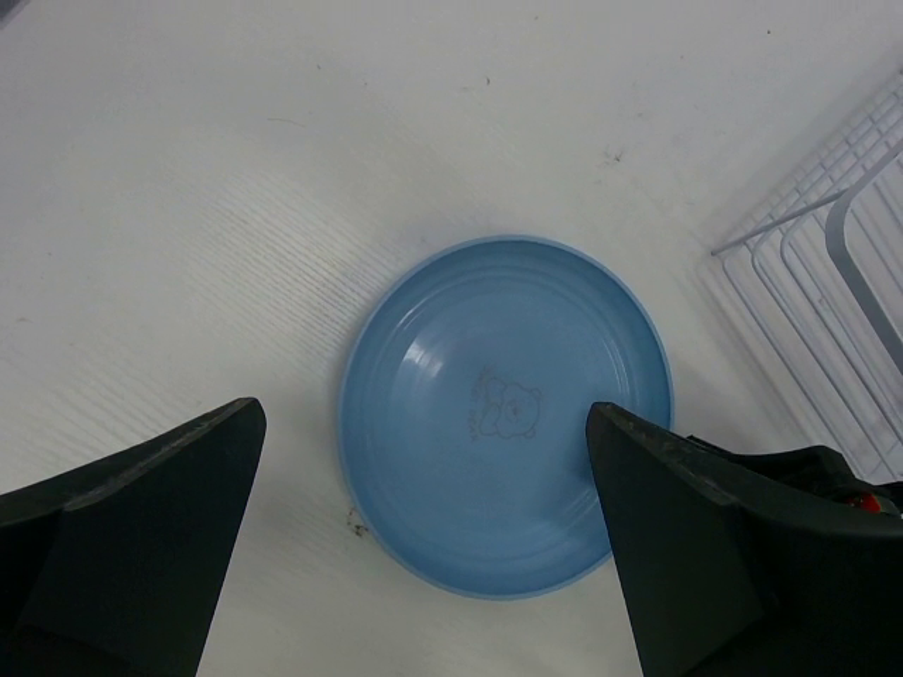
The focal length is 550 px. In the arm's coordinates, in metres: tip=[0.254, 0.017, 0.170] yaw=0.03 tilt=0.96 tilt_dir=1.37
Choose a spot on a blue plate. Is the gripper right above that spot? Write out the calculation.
Blue plate: at (505, 416)
Spot straight below the gripper: (351, 391)
Offset right in the picture: about 0.090 m
Offset up in the picture: about -0.016 m
Picture right, in the arm's axes = (cos(yaw), sin(yaw)) = (cos(0.03), sin(0.03)) = (1.000, 0.030)
Picture up, in the arm's axes = (-sin(yaw), cos(yaw)) = (-0.030, 1.000)
Move = offset right * picture right + offset up * picture up = 0.090 * (1.000, 0.030) + (-0.016) * (-0.030, 1.000) = (0.090, -0.013) m
Target = tip + move = (0.254, 0.017) + (0.090, -0.013) = (0.344, 0.004) m
Length of the move = sqrt(0.090^2 + (-0.013)^2) = 0.091 m
Lined up (within 0.02 m)? 0.091 >= 0.02, so no
